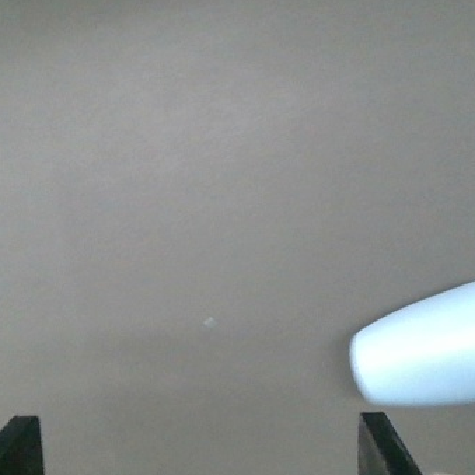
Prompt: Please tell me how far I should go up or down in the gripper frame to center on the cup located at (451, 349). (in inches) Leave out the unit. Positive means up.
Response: -0.8

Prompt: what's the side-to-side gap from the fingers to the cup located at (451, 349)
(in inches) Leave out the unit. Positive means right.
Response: 5.8

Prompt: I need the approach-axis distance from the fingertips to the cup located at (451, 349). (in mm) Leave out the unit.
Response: 182

